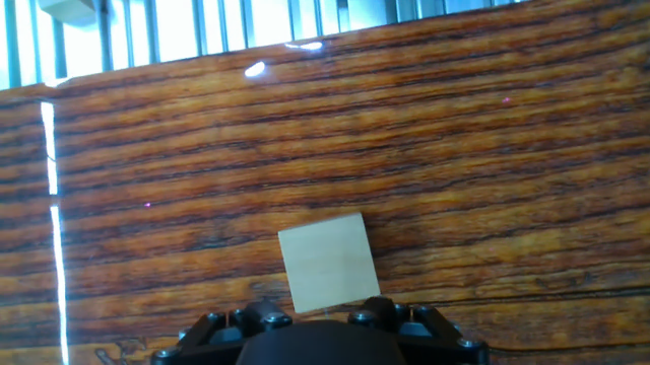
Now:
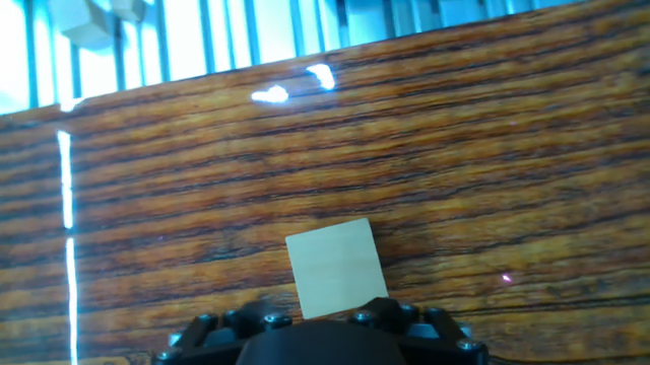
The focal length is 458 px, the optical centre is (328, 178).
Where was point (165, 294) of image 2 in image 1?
[155, 282]
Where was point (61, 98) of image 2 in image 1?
[45, 78]
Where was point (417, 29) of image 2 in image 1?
[419, 14]
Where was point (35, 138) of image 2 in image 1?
[17, 119]
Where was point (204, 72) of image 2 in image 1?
[195, 53]
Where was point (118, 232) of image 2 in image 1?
[106, 219]
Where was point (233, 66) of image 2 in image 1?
[225, 47]
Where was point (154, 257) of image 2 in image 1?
[144, 244]
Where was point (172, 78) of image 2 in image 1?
[161, 59]
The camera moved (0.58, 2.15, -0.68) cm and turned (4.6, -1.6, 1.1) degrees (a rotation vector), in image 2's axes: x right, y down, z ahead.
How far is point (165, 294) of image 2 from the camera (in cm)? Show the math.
Match in image 1: (155, 282)
Lens distortion: small
Without the rotation = (155, 282) rotated by (-4.6, 1.6, -1.1) degrees = (168, 323)
Disparity in y = 323 - 294 = 29 px
Pixels from centre = 323 - 178 = 145 px
Depth = (focal length * move down - pixels from centre * move ahead) / disparity = (458 * 2.15 - 145 * (-0.68)) / 29 = (984.7 - (-98.6)) / 29 = 1083.3 / 29 = 37.4 cm
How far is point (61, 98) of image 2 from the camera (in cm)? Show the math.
Match in image 1: (45, 78)
Lens distortion: small
Without the rotation = (45, 78) rotated by (-4.6, 1.6, -1.1) degrees = (65, 122)
Disparity in y = 122 - 98 = 24 px
Pixels from centre = 122 - 178 = -56 px
Depth = (focal length * move down - pixels from centre * move ahead) / disparity = (458 * 2.15 - (-56) * (-0.68)) / 24 = (984.7 - 38.08) / 24 = 946.62 / 24 = 39.4 cm
